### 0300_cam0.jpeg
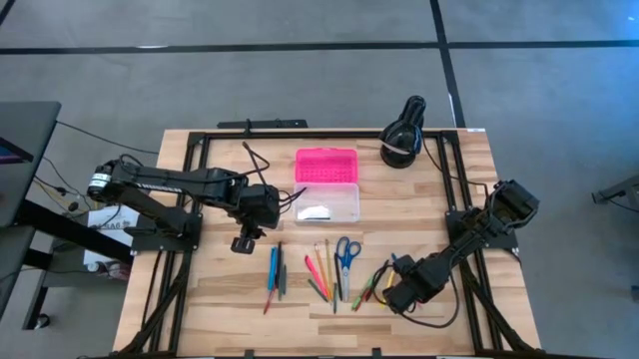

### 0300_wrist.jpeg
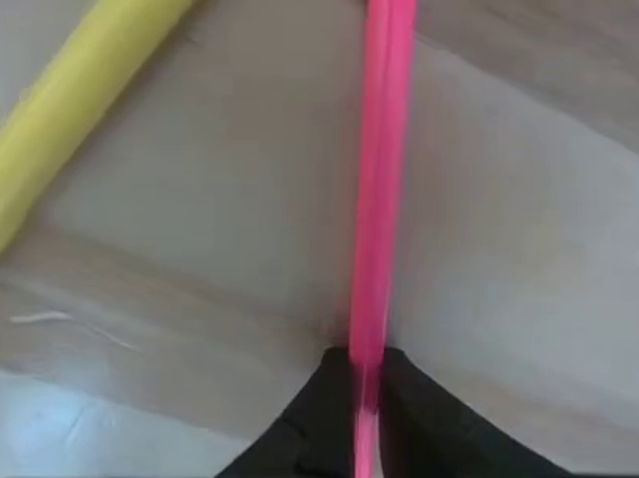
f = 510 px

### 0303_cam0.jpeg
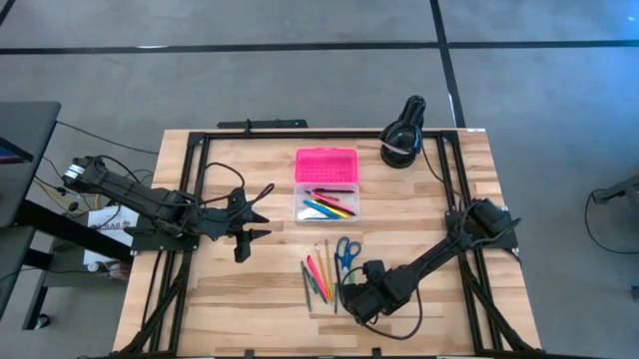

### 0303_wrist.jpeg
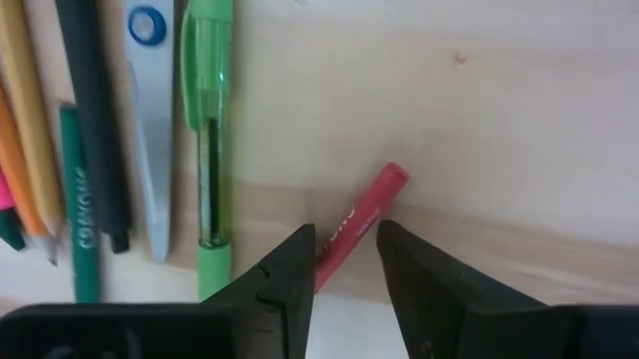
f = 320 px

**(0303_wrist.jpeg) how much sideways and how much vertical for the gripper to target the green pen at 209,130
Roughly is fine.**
left by 4 cm and up by 4 cm

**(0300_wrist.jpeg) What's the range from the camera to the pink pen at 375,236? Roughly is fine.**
approx. 9 cm

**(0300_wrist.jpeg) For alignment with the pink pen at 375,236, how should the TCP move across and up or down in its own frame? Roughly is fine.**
right by 0 cm and up by 3 cm

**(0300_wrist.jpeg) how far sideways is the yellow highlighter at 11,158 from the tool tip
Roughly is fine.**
left by 6 cm

